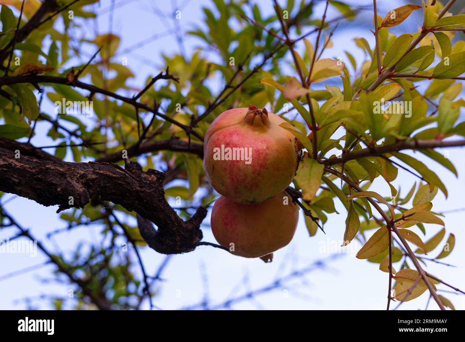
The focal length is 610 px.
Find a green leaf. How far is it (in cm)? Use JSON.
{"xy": [422, 170], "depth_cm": 49.4}
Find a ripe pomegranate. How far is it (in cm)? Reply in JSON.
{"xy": [249, 154], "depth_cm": 53.7}
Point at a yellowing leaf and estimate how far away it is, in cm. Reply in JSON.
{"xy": [293, 101], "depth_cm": 51.3}
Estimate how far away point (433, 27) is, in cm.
58.5
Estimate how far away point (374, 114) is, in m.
0.493
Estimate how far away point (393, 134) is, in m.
0.478
